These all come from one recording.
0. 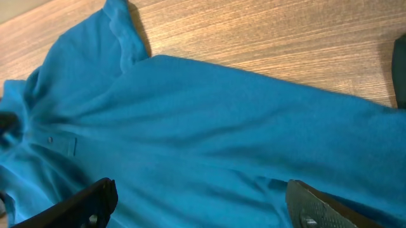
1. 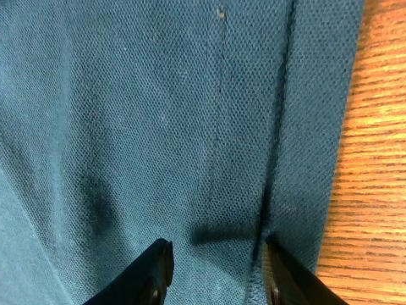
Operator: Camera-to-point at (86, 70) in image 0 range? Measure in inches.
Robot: It's 15.5 inches away.
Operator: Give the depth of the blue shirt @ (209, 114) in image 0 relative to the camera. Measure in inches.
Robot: I'd say 12.0 inches.
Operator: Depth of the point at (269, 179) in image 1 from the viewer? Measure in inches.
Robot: The camera is 3.4 inches from the point at (269, 179) in image 1.
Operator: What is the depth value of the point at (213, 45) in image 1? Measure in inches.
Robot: The camera is 3.3 inches from the point at (213, 45) in image 1.
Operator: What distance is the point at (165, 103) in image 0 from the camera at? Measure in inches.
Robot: The depth is 13.0 inches.
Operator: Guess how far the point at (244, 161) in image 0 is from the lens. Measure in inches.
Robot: 11.1 inches.
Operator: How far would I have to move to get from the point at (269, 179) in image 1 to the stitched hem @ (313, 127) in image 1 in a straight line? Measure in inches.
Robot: Best guess: 0.8 inches.
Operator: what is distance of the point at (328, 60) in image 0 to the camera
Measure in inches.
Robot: Close to 10.1 inches.
